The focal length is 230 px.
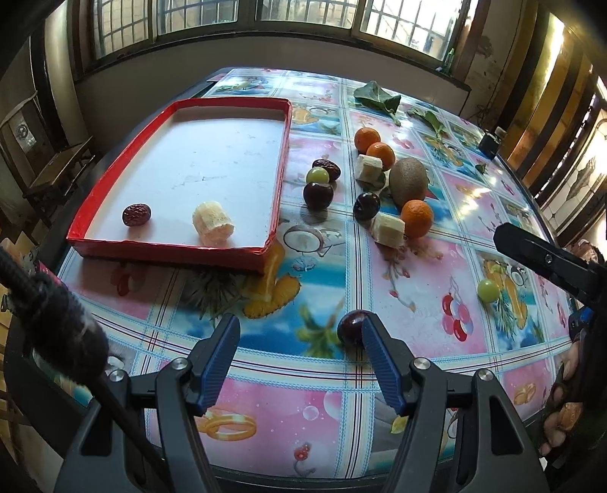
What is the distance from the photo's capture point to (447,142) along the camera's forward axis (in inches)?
15.01

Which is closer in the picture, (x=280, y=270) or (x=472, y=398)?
(x=472, y=398)

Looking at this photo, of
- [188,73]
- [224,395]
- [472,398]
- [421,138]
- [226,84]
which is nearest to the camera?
[472,398]

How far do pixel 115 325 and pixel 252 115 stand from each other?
1.065 ft

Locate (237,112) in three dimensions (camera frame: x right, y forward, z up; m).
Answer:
(-0.099, 0.302, 0.222)

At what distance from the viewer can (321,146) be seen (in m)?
0.28

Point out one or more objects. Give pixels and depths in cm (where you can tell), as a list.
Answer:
- lone green grape [488, 290]: 16.7 cm
- chair [57, 170]
- dark plum [351, 328]: 13.4 cm
- red tray [279, 182]
- small dark box [488, 144]
- kiwi [408, 183]: 20.6 cm

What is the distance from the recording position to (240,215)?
19.5cm

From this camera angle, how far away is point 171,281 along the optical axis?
0.16m

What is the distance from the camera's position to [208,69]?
3.006 ft

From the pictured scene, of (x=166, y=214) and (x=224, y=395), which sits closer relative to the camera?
(x=224, y=395)

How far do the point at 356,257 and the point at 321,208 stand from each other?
0.181ft

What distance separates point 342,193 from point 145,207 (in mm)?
191

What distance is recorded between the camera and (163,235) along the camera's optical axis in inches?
6.84

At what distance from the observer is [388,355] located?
81 millimetres

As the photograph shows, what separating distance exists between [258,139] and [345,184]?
0.13 meters

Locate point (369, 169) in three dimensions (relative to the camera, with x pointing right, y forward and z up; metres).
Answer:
(0.071, 0.225, 0.091)

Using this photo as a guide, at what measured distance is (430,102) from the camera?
100.8 centimetres
